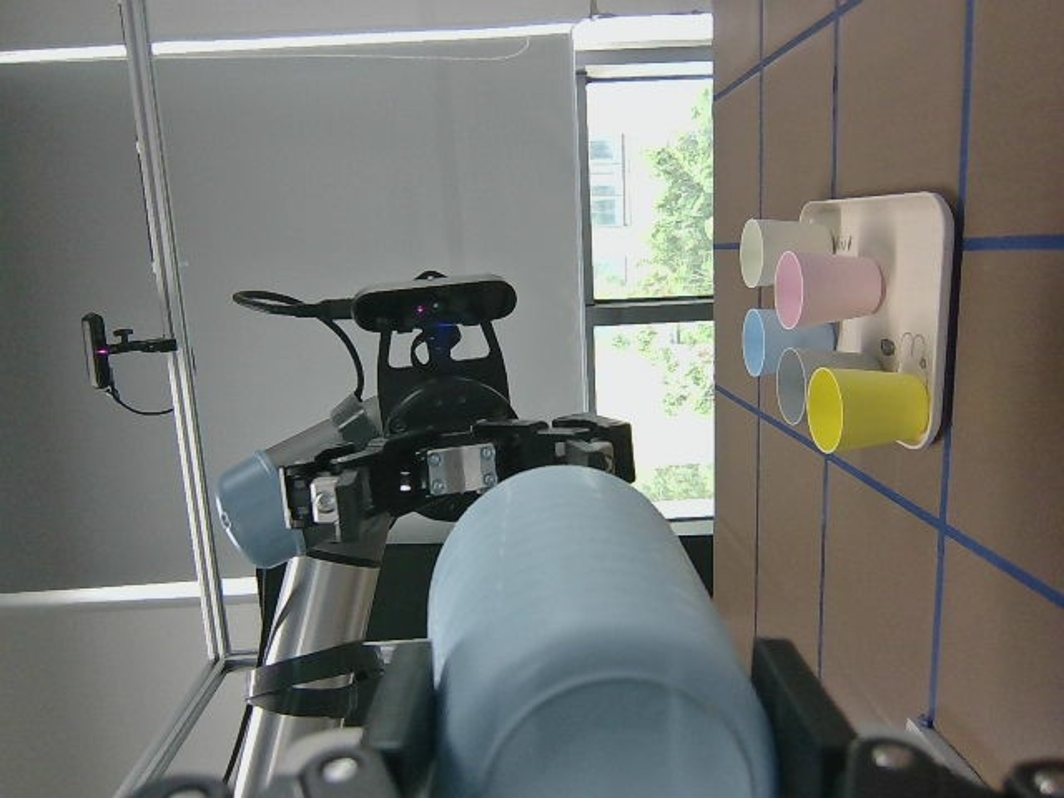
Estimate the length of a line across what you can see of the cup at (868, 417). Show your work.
True size ≈ 6.5 cm
Edges: (868, 371), (868, 446)
Size in pixels = 446 − 371 = 75 px
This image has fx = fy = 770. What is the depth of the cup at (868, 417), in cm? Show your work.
Depth = focal length × true size ÷ size in pixels = 770 × 6.5 ÷ 75 = 66.7 cm
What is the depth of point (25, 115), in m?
2.159
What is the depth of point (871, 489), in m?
0.789
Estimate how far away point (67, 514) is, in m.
2.450
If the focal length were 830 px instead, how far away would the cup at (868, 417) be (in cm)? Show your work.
Depth = focal length × true size ÷ size in pixels = 830 × 6.5 ÷ 75 = 71.9 cm
